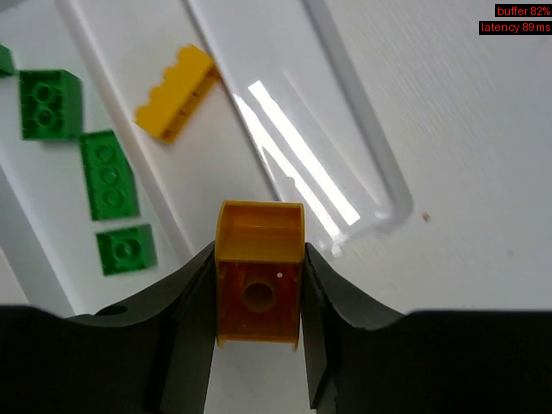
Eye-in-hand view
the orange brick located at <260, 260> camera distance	118 millimeters
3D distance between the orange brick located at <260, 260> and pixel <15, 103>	250 millimeters
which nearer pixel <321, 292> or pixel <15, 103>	Pixel <321, 292>
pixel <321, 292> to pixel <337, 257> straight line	176 millimeters
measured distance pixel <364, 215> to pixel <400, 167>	46 millimeters
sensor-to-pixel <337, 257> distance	261 millimeters
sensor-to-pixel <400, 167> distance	257 millimeters
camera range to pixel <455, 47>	252 millimeters
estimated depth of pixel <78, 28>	246 millimeters
